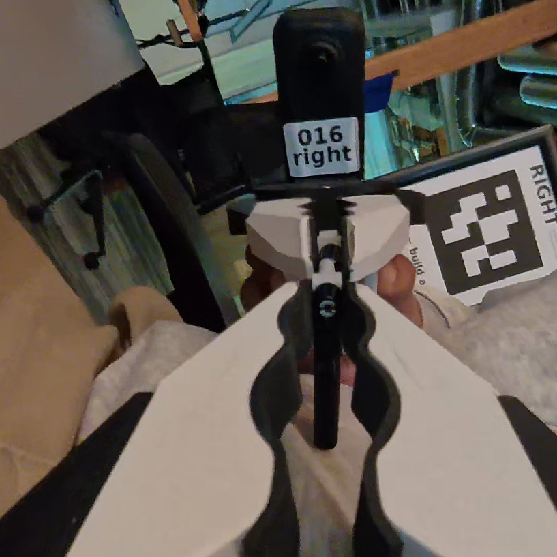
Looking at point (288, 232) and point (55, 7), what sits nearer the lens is point (288, 232).
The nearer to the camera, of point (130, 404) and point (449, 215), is point (130, 404).
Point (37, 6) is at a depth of 28.0 centimeters.
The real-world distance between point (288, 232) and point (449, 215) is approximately 67.7 centimeters.
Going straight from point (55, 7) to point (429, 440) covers 31.7 centimeters.
